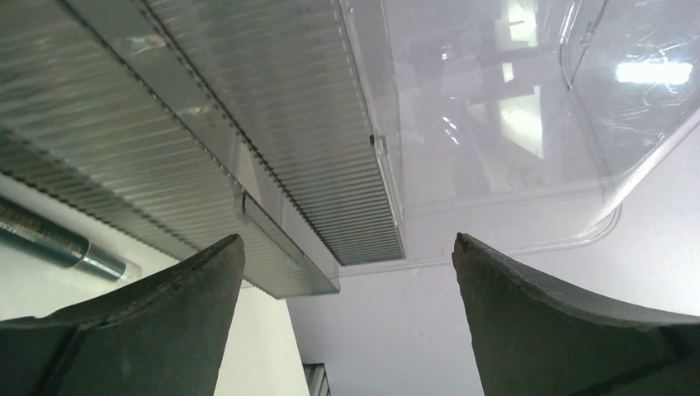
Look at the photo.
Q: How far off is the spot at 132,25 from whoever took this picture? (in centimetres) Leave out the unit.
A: 9.4
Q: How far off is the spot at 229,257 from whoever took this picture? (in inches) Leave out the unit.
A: 5.1
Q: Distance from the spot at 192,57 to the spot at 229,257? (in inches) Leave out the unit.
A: 2.7
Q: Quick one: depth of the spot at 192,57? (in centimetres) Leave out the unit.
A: 10.4
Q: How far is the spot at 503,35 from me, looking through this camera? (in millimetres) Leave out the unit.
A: 400
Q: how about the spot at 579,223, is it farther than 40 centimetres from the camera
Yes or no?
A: No.
